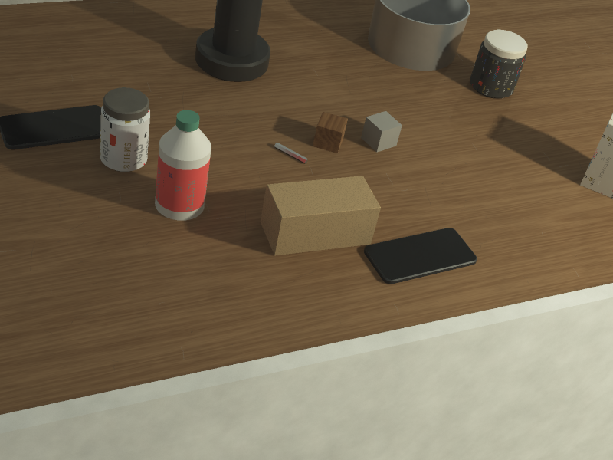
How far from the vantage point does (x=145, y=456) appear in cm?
96.7

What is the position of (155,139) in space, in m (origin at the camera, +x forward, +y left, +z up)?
(1.474, 0.228, 0.137)

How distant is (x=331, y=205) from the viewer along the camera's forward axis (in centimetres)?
131.6

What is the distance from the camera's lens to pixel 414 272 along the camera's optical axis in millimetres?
1335

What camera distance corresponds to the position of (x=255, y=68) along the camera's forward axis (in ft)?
5.300

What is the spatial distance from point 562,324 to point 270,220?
419 millimetres

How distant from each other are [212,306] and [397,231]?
1.031ft

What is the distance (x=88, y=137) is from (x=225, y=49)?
0.298m

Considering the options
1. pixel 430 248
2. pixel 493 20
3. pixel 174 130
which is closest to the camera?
pixel 174 130

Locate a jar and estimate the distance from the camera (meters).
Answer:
(124,129), 1.349 meters

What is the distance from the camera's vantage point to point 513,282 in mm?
1365

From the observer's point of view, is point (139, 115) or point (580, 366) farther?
point (139, 115)

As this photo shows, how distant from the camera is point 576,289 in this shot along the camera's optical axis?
1.375m

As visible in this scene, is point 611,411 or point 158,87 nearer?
point 611,411

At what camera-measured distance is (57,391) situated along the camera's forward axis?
43.52 inches

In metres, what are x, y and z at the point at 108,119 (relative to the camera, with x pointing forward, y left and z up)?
(1.347, 0.273, 0.153)

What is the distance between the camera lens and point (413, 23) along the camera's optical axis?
167.9cm

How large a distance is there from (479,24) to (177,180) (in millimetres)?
855
